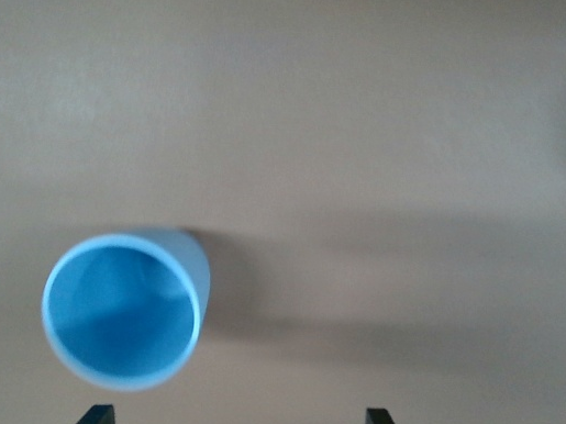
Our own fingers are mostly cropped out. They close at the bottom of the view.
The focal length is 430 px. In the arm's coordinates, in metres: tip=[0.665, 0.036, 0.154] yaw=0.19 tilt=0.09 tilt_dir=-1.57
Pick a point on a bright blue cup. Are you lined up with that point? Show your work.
Bright blue cup: at (126, 294)
Going straight down, the gripper lands at: (258, 301)
Gap right in the image ≈ -0.088 m
Gap up in the image ≈ 0.013 m
Image right, in the arm's axes = (cos(yaw), sin(yaw)) = (cos(0.19), sin(0.19)) = (0.982, 0.189)
Image up, in the arm's axes = (-sin(yaw), cos(yaw)) = (-0.189, 0.982)
Move = gap right * image right + gap up * image up = -0.088 * (0.982, 0.189) + 0.013 * (-0.189, 0.982) = (-0.089, -0.004) m
New position = tip + move = (0.665, 0.036) + (-0.089, -0.004) = (0.576, 0.032) m
Distance to move = sqrt((-0.089)^2 + (-0.004)^2) = 0.089 m
Lined up (within 0.02 m)? 0.089 >= 0.02, so no
